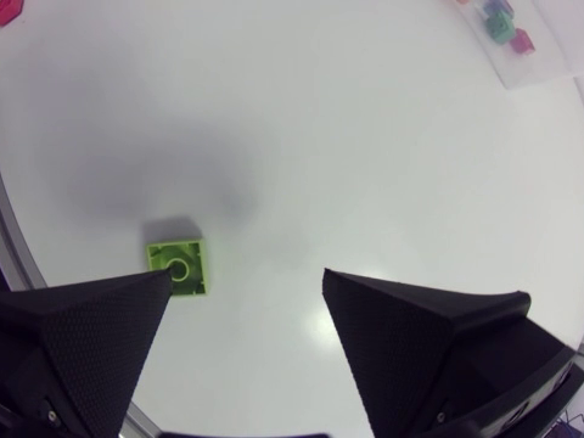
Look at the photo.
### distance camera the green brick near (177, 264)
I need it in centimeters.
The green brick near (177, 264) sits about 14 cm away.

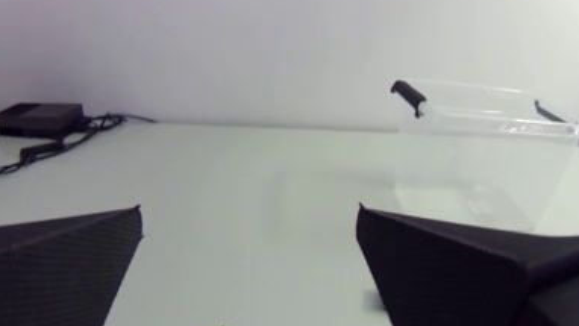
### distance camera the spot at pixel (405, 296)
I need it in centimeters.
The spot at pixel (405, 296) sits about 8 cm away.

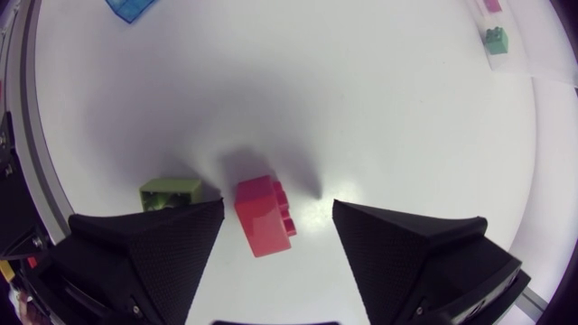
### distance camera the green brick near (170, 191)
I need it in centimeters.
The green brick near (170, 191) sits about 9 cm away.

